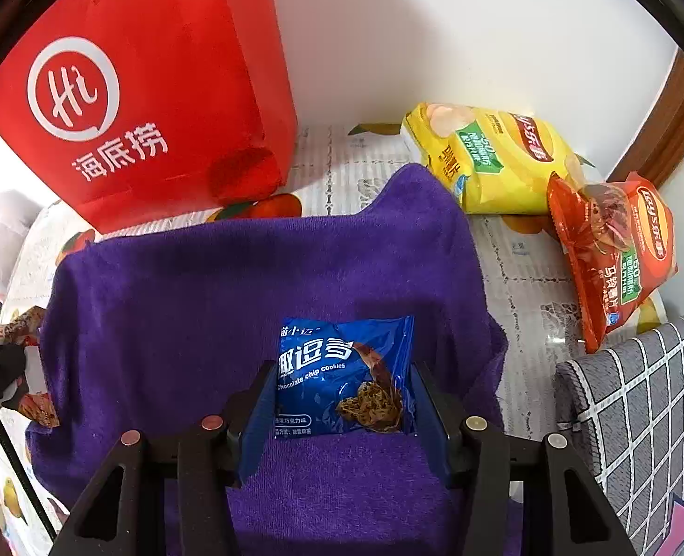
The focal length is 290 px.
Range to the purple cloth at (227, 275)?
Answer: 17.6 centimetres.
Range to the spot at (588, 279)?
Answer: 14.3 centimetres.
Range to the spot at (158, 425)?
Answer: 13.7 centimetres.
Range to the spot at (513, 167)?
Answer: 16.9 centimetres.
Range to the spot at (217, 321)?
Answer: 16.8 centimetres.
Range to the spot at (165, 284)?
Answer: 17.7 centimetres.
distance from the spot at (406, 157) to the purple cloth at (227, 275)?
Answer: 18.1 centimetres.
